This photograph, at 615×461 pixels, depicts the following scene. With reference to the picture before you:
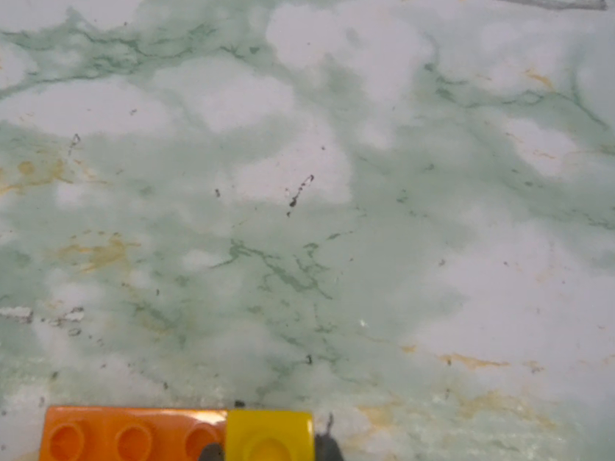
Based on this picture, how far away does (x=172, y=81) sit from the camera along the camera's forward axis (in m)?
0.163

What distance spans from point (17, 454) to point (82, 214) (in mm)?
63

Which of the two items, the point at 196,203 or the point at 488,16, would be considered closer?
the point at 196,203

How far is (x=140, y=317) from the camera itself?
0.455 ft

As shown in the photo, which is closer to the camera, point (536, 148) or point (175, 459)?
point (175, 459)

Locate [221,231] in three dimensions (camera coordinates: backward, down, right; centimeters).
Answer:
(-15.0, 0.0, -2.7)

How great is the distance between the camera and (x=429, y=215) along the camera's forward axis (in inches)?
6.27

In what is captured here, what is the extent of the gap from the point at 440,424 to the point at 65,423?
97 mm

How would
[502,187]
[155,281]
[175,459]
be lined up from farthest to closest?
1. [502,187]
2. [155,281]
3. [175,459]

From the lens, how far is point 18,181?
0.146 meters

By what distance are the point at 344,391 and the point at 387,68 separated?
102mm

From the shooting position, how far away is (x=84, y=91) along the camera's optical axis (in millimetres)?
158

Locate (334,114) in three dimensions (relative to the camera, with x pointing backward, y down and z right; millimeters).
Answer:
(-167, -37, 8)

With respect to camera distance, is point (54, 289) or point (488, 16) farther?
point (488, 16)

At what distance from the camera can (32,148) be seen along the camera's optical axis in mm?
150

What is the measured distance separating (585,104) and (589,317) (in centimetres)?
6.9

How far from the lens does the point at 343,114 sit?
0.548 feet

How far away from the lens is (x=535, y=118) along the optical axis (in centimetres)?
17.5

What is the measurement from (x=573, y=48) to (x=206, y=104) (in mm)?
132

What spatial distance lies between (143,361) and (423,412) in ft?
0.253

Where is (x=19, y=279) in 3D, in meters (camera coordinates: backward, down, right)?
(-0.137, 0.013, -0.085)

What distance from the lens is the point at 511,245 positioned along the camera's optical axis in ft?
0.523

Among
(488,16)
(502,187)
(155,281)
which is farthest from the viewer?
(488,16)
